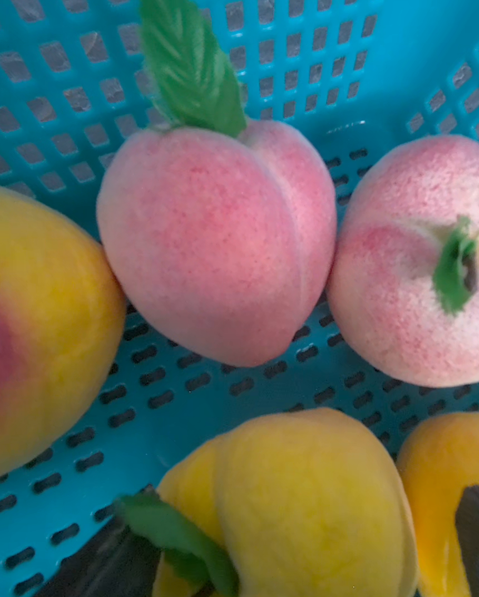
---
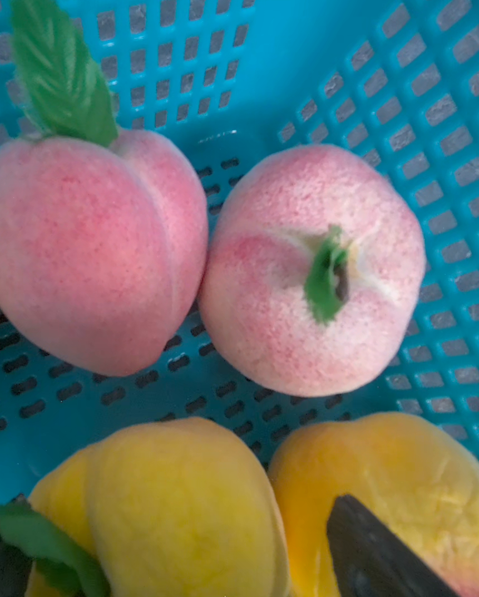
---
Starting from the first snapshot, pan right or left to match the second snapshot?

Right

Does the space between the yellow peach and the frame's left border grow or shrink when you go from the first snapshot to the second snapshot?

Shrink

